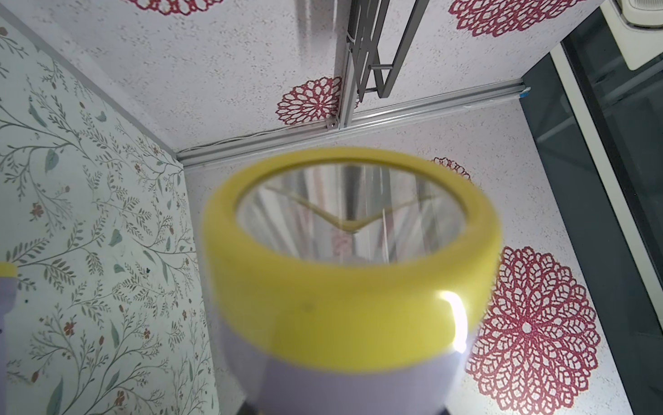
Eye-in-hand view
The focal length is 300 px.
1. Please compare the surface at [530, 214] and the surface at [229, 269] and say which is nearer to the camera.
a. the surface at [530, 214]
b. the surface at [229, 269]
b. the surface at [229, 269]
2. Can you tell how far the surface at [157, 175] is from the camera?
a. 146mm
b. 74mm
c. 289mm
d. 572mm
d. 572mm
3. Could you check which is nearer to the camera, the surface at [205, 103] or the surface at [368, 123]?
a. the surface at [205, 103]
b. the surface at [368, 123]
a. the surface at [205, 103]
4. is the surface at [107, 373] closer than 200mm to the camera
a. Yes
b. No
b. No
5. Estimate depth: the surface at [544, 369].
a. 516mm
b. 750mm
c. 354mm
b. 750mm
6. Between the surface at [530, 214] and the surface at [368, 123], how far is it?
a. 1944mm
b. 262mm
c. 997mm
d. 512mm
d. 512mm
